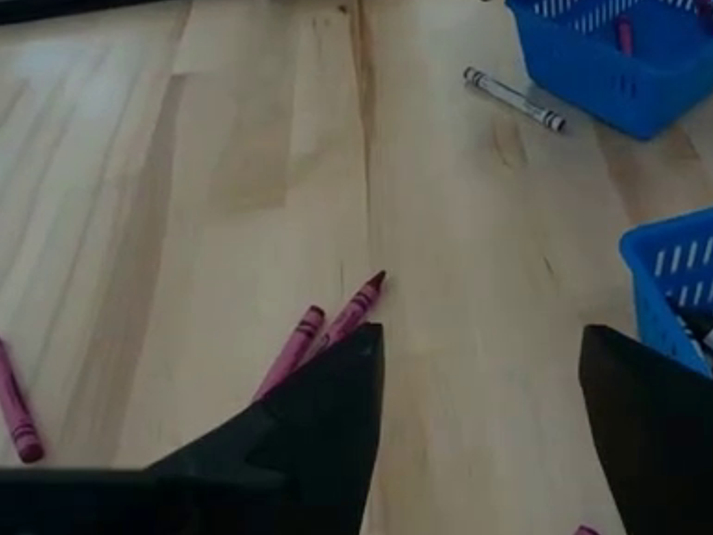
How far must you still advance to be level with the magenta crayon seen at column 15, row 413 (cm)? about 12.2 centimeters
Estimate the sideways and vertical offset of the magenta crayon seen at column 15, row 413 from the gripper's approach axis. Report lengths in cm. 19.3 centimeters to the left, then 10.0 centimeters down
